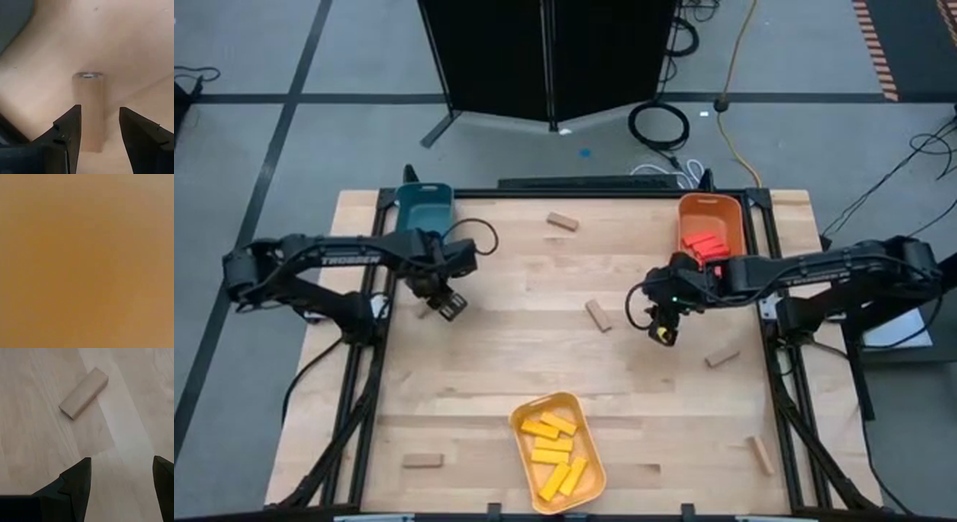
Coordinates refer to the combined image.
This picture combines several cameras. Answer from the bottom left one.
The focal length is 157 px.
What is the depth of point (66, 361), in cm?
22.9
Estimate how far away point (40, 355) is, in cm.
22.9
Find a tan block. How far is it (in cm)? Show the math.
Position in the image: (83, 392)
Edges: (66, 413), (103, 372)
Size in the image = √((103 − 66)² + (413 − 372)²) = 55 px
Physical size ≈ 7.6 cm
Distance = focal length × physical size / size in the image = 157 × 7.6 / 55 = 21.7 cm
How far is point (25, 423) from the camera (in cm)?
21.0
